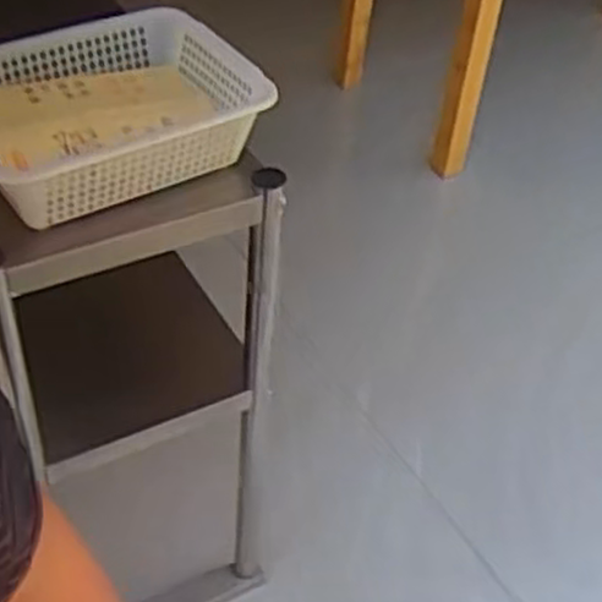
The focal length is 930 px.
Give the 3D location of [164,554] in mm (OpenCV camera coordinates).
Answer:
(-241, 446, 1624)

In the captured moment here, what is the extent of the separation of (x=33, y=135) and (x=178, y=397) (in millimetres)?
629

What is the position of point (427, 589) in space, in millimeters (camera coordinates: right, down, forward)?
(240, 548, 1773)

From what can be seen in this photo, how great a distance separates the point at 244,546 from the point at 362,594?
302 millimetres

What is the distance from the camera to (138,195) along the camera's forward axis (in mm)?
972

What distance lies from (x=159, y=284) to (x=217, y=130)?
0.506 m

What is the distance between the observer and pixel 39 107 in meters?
0.968

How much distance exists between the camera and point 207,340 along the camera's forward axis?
4.729 feet

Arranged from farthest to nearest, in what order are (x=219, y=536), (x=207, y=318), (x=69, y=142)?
(x=219, y=536) → (x=207, y=318) → (x=69, y=142)

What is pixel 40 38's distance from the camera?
1003mm

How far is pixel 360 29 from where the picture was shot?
2710mm

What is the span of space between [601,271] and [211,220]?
70.81 inches

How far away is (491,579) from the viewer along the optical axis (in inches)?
69.37

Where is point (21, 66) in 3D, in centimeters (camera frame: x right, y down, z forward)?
(-30.7, -25.6, 101.2)

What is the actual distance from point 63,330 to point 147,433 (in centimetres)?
35.0

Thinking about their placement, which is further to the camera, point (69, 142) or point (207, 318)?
point (207, 318)

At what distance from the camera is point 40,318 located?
1.445 meters

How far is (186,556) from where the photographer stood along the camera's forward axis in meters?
1.626

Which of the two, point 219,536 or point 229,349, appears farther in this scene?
point 219,536

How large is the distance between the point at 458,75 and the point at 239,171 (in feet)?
5.132

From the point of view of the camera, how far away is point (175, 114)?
100.3 centimetres

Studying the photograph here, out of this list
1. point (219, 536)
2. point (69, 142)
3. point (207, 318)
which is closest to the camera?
point (69, 142)
